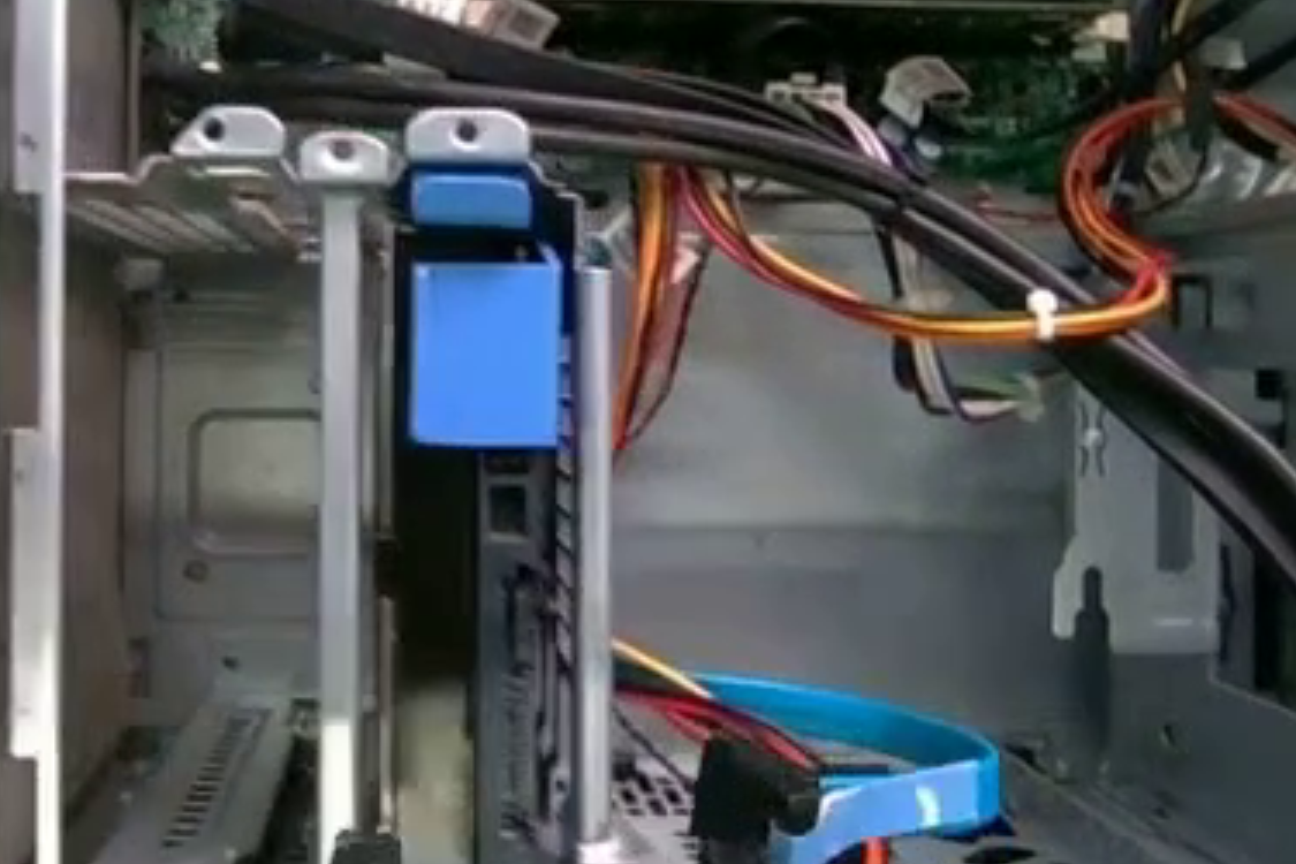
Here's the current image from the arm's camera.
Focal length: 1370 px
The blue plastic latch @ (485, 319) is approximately 21 mm in width.
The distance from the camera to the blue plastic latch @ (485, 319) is 196 mm.
